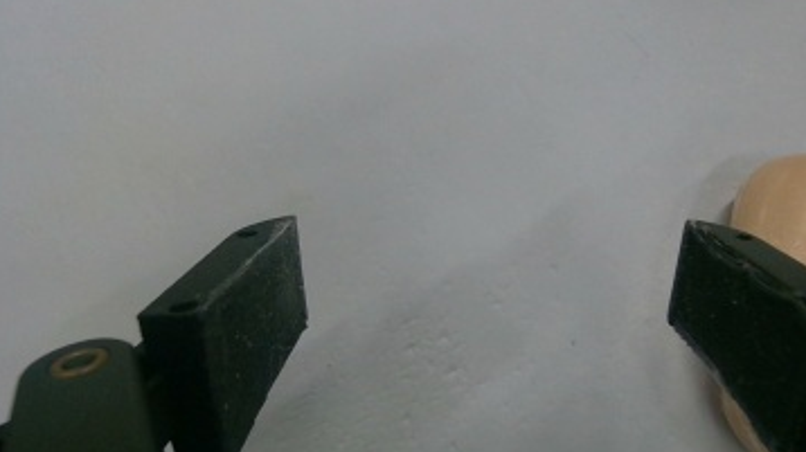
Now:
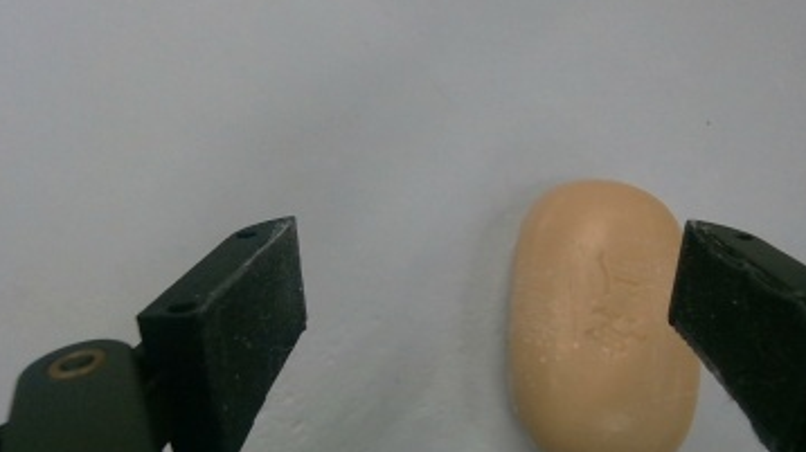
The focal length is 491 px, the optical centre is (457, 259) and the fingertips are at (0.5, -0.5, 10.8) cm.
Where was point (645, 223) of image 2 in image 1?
out of view
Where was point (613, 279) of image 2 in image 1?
out of view
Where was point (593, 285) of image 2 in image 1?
out of view
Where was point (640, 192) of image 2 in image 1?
out of view
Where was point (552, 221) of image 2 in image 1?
[778, 195]
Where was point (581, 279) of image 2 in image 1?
out of view
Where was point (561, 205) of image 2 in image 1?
[786, 179]
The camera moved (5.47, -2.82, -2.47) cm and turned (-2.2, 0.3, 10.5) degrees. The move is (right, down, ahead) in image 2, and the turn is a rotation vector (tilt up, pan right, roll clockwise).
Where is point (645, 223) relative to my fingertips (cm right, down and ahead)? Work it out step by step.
Match in image 1: out of view, so can't triangulate
Depth by eye ≈ 15.8 cm
Right of the camera = (x − centre x) × depth / focal length = (645 − 457) × 15.8 / 491 = 6.0 cm
Down from the camera = (y − centre y) × depth / focal length = (223 − 259) × 15.8 / 491 = -1.2 cm
Offset = (right, down, depth) − fingertips = (6.0, -1.2, 15.8) − (0.5, -0.5, 10.8) = (5.5, -0.7, 5.0) cm
Is that point where the fingertips would close? no
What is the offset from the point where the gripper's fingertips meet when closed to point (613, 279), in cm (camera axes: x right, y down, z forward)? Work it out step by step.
Match in image 1: out of view, so can't triangulate
Depth by eye ≈ 15.1 cm
Right of the camera = (x − centre x) × depth / focal length = (613 − 457) × 15.1 / 491 = 4.8 cm
Down from the camera = (y − centre y) × depth / focal length = (279 − 259) × 15.1 / 491 = 0.6 cm
Offset = (right, down, depth) − fingertips = (4.8, 0.6, 15.1) − (0.5, -0.5, 10.8) = (4.3, 1.1, 4.3) cm
Is that point where the fingertips would close? no
